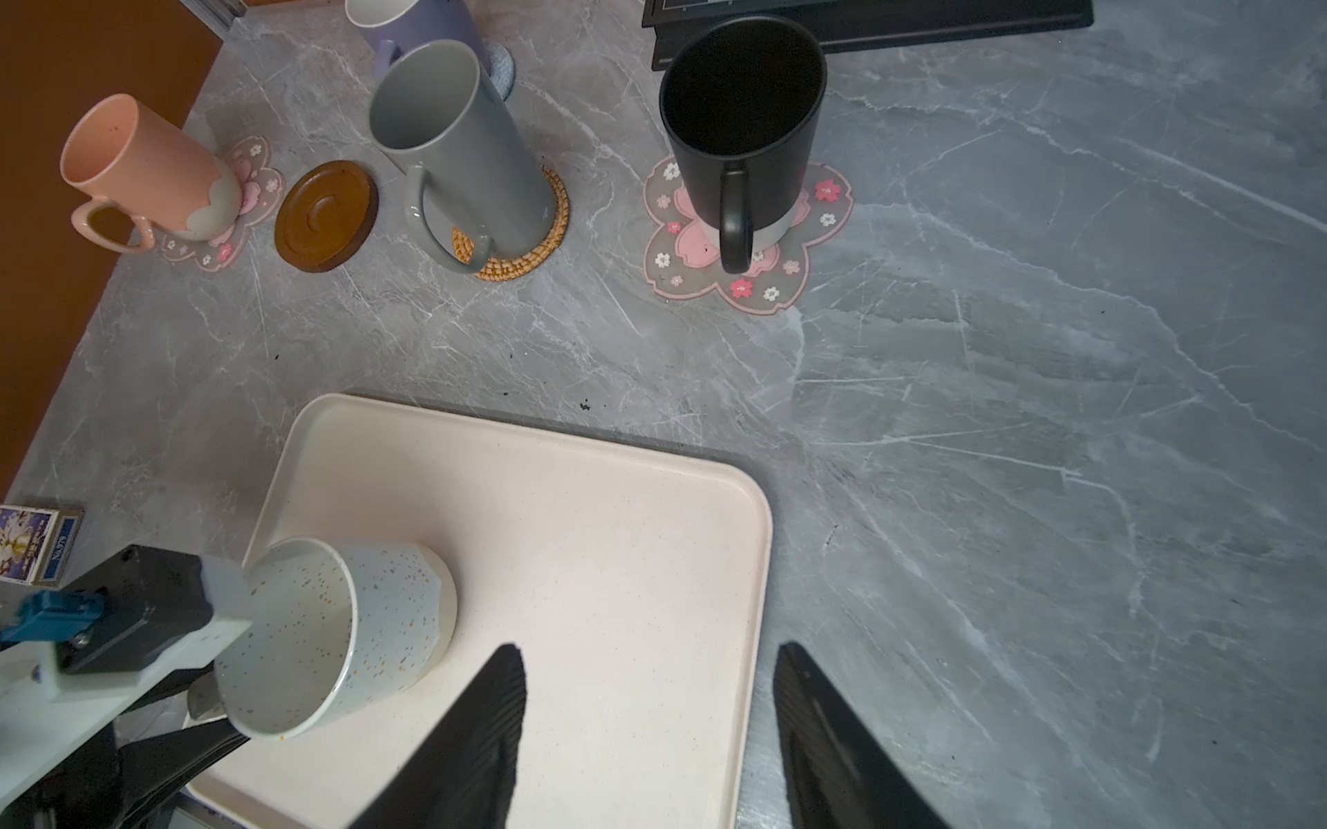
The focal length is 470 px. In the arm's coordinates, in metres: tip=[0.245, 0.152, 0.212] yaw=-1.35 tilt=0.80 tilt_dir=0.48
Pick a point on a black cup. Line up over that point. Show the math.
Black cup: pixel (744, 81)
Going straight down, the gripper lands at: (728, 592)
Gap right in the picture ≈ 0.033 m
Gap up in the picture ≈ 0.282 m
Picture right, in the arm's axes = (cos(yaw), sin(yaw)) = (cos(-1.35), sin(-1.35)) = (0.219, -0.976)
Picture up, in the arm's axes = (-sin(yaw), cos(yaw)) = (0.976, 0.219)
Move = gap right * picture right + gap up * picture up = 0.033 * (0.219, -0.976) + 0.282 * (0.976, 0.219) = (0.282, 0.030) m
New position = tip + move = (0.245, 0.152) + (0.282, 0.030) = (0.527, 0.182) m
Distance to move = sqrt(0.282^2 + 0.030^2) = 0.284 m
Lined up before the move (within 0.02 m)? 0.284 >= 0.02, so no
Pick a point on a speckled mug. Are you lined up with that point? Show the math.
Speckled mug: pixel (352, 582)
Going straight down, the gripper lands at: (728, 592)
Gap right in the picture ≈ -0.182 m
Gap up in the picture ≈ 0.009 m
Picture right, in the arm's axes = (cos(yaw), sin(yaw)) = (cos(-1.35), sin(-1.35)) = (0.219, -0.976)
Picture up, in the arm's axes = (-sin(yaw), cos(yaw)) = (0.976, 0.219)
Move = gap right * picture right + gap up * picture up = -0.182 * (0.219, -0.976) + 0.009 * (0.976, 0.219) = (-0.031, 0.180) m
New position = tip + move = (0.245, 0.152) + (-0.031, 0.180) = (0.214, 0.332) m
Distance to move = sqrt((-0.031)^2 + 0.180^2) = 0.183 m
Lined up (within 0.02 m)? 0.183 >= 0.02, so no
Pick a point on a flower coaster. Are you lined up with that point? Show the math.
Flower coaster: pixel (684, 271)
Going straight down, the gripper lands at: (728, 592)
Gap right in the picture ≈ -0.019 m
Gap up in the picture ≈ 0.207 m
Picture right, in the arm's axes = (cos(yaw), sin(yaw)) = (cos(-1.35), sin(-1.35)) = (0.219, -0.976)
Picture up, in the arm's axes = (-sin(yaw), cos(yaw)) = (0.976, 0.219)
Move = gap right * picture right + gap up * picture up = -0.019 * (0.219, -0.976) + 0.207 * (0.976, 0.219) = (0.198, 0.064) m
New position = tip + move = (0.245, 0.152) + (0.198, 0.064) = (0.443, 0.216) m
Distance to move = sqrt(0.198^2 + 0.064^2) = 0.208 m
Lined up (within 0.02 m)? 0.208 >= 0.02, so no
